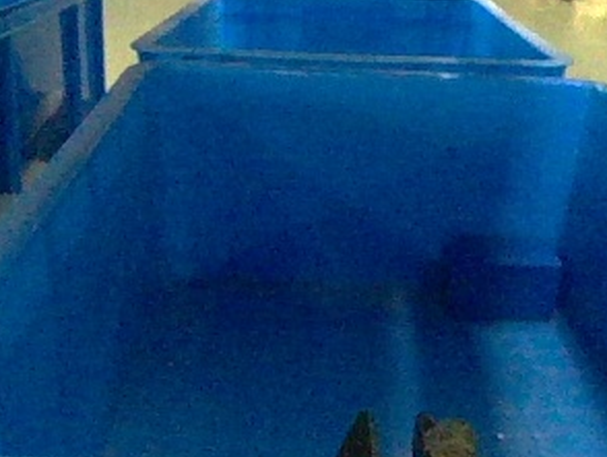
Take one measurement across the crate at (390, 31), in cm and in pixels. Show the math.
Actual size ≈ 32.2 cm
Opposite edges: (162, 24), (538, 36)
Apparent size = √((538 − 162)² + (36 − 24)²) = 376 px
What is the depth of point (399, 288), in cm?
61.1
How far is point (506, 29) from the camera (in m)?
0.788
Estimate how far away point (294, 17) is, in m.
0.978
